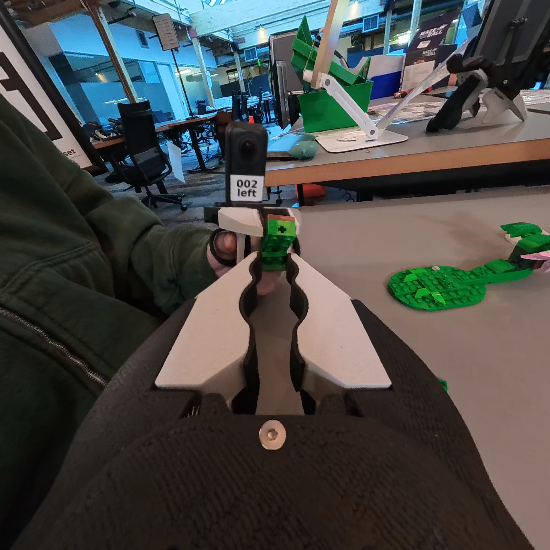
Tell me if the spot at pixel column 80, row 276 is nearer to the camera than 100 millimetres. True or false?
false
Which is nearest the camera out of the spot at pixel column 152, row 433 and the spot at pixel column 51, row 283?
the spot at pixel column 152, row 433
Need the farther of the spot at pixel column 419, row 98 and the spot at pixel column 461, row 214 from the camera.
the spot at pixel column 419, row 98
Find the real distance, not the image one, between the spot at pixel column 461, row 214 and the spot at pixel column 80, row 276. Give it in mm. Spell it out.
five hundred nineteen millimetres
Between the spot at pixel column 51, row 283 and the spot at pixel column 129, row 452, what's the distance, in mm? Spell it out.
two hundred eleven millimetres
From the camera, how far is the spot at pixel column 129, row 452, in mm? Spell it out.
forty-eight millimetres
What distance is the spot at pixel column 420, row 459 from the camera at, in mm? Spell it out.
forty-six millimetres
